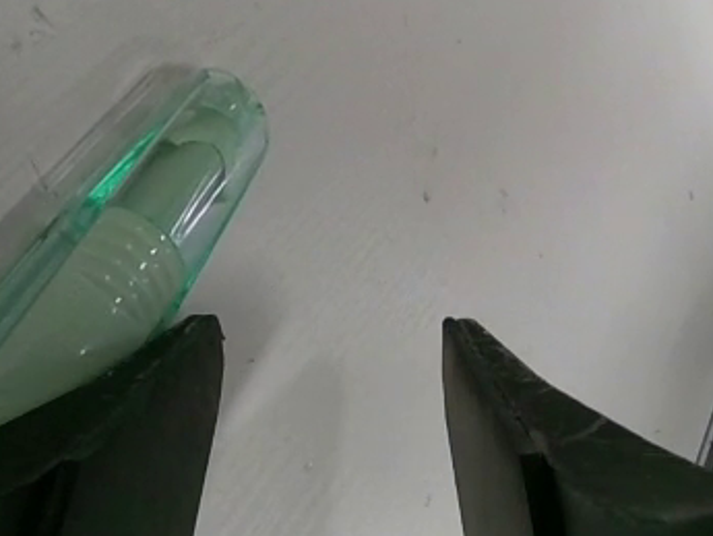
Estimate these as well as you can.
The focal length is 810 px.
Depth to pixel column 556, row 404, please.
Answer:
Depth: 0.099 meters.
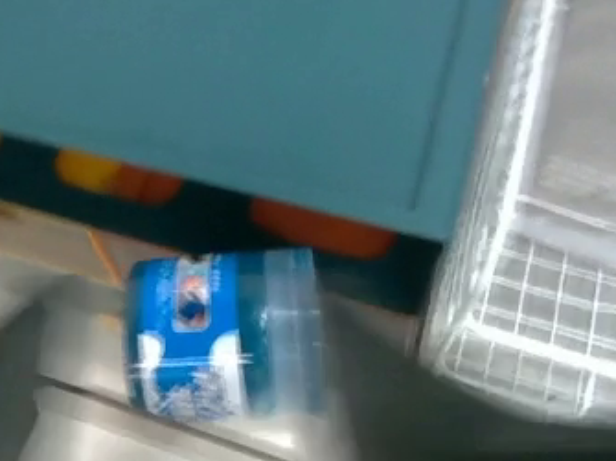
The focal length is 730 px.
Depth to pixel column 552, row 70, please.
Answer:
Depth: 0.322 meters.
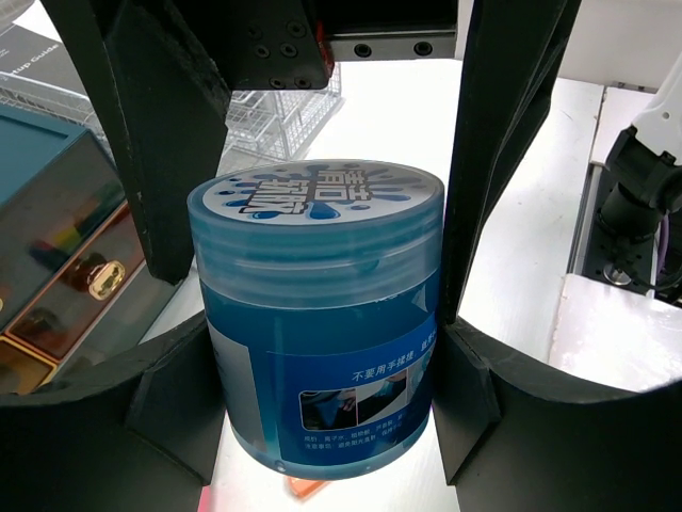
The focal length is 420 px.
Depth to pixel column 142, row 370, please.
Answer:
Depth: 0.084 meters.
